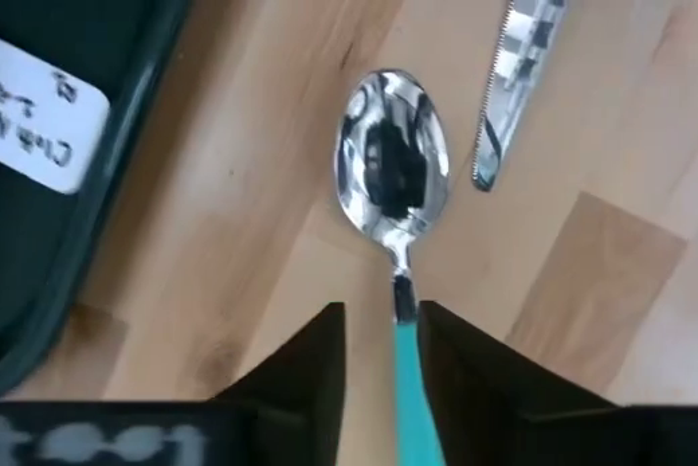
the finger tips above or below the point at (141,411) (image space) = Above.
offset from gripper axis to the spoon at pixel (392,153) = Right: 0.5 centimetres, up: 3.5 centimetres.
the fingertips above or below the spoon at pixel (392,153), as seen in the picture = Below.
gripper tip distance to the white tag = 13.6 centimetres.
